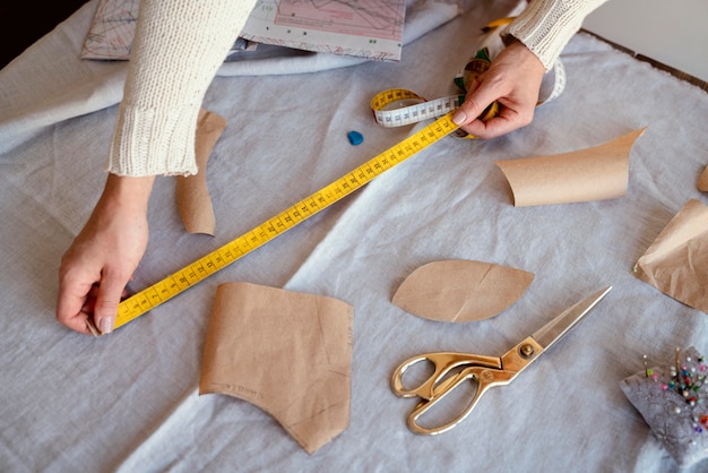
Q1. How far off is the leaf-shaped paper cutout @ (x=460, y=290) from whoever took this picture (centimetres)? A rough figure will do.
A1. That's 91 centimetres.

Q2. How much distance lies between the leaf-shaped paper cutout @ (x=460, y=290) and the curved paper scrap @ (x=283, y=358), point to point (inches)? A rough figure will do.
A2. About 7 inches apart.

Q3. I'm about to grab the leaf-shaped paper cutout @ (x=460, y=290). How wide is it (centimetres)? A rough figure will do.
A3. About 6 centimetres across.

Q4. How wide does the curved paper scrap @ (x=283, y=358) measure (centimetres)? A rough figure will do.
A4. 16 centimetres wide.

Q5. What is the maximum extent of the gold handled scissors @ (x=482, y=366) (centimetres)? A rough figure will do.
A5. I make the gold handled scissors @ (x=482, y=366) about 21 centimetres.

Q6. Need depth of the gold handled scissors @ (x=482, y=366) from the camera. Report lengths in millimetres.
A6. It's 872 millimetres away.

